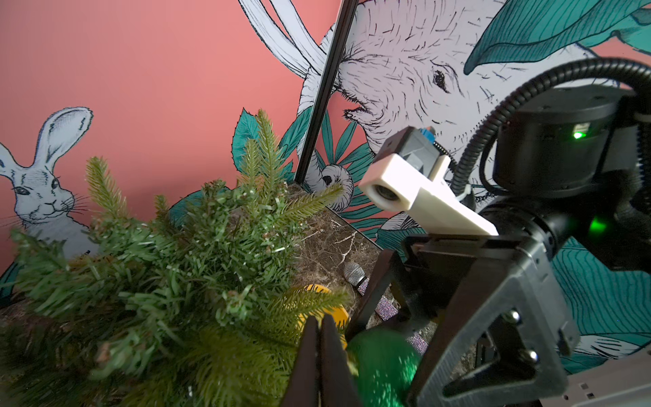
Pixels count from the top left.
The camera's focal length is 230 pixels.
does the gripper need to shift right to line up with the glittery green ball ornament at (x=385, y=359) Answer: yes
